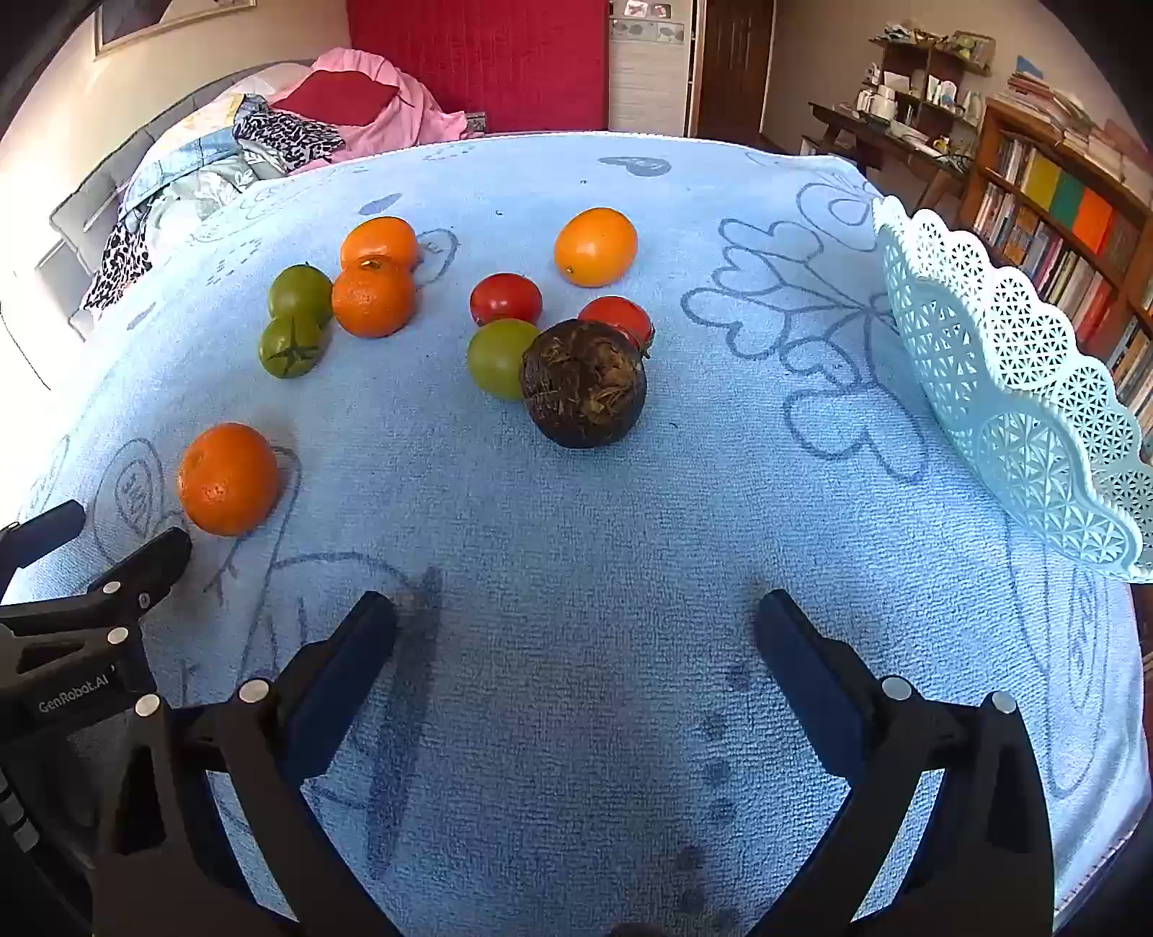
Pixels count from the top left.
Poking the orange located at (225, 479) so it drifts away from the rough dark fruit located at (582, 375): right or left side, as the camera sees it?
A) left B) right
B
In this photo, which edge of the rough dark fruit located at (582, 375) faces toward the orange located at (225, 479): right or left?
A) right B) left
B
